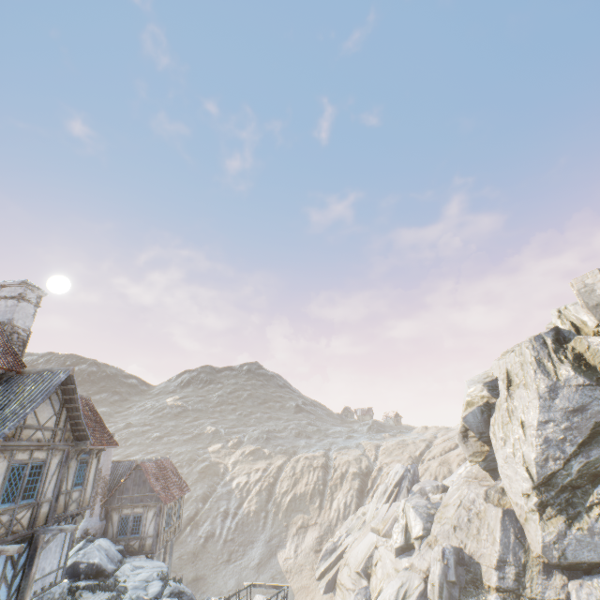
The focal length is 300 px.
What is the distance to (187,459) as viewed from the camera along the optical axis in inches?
2539

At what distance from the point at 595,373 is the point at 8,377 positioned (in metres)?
32.0

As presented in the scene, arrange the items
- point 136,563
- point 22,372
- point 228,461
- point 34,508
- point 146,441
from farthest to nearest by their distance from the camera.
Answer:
point 146,441
point 228,461
point 136,563
point 22,372
point 34,508

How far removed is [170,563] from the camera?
25.0m

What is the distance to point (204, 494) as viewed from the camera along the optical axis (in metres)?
52.2

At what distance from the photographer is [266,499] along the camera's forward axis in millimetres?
50375

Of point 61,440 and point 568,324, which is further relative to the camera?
point 568,324

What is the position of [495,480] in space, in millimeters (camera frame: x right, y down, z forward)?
(17643, 16289, 27078)

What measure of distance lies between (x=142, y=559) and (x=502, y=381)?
1217 inches

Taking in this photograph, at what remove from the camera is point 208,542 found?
137ft

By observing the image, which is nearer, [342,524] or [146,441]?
[342,524]

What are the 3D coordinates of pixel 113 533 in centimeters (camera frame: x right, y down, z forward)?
(-1356, 1704, 2186)

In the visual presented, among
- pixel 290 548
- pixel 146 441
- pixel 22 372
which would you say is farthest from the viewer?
pixel 146 441

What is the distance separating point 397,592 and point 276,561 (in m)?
19.7

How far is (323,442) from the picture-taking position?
77312 millimetres

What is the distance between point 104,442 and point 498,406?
30586 mm

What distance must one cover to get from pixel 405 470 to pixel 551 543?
2111cm

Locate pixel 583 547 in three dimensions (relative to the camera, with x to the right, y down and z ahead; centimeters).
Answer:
(1653, 1440, 1748)

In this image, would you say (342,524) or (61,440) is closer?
(61,440)

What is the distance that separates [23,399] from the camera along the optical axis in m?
11.6

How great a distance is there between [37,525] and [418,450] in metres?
61.1

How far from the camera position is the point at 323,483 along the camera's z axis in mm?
52906

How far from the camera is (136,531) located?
22.0 m
